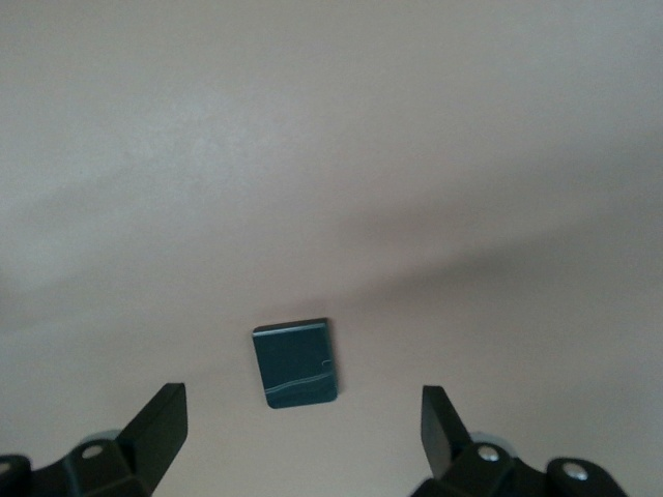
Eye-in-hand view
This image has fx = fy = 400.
Question: How should I move, left or right, to get my gripper in line with the phone? Tell me briefly.
Answer: From what I can see, left.

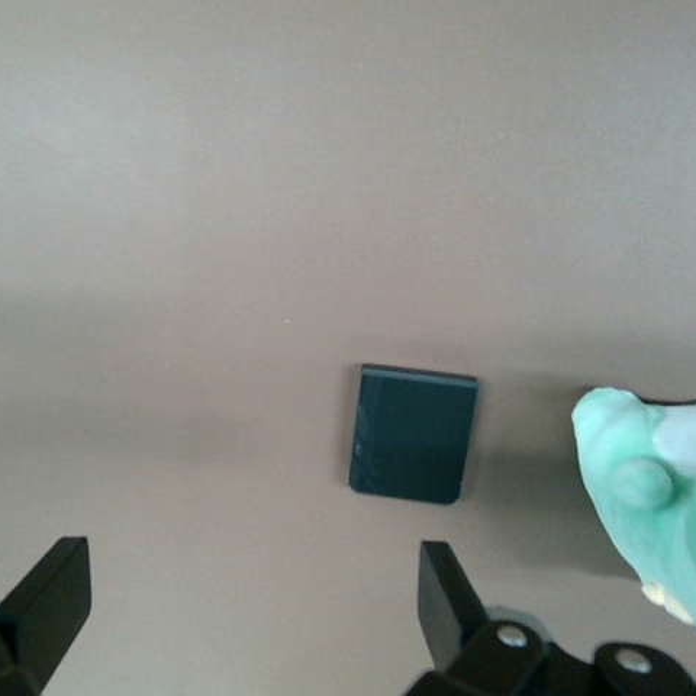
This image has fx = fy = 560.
Question: How should I move, left or right, to get my gripper in line with the phone? Tell me briefly.
Answer: From what I can see, right.

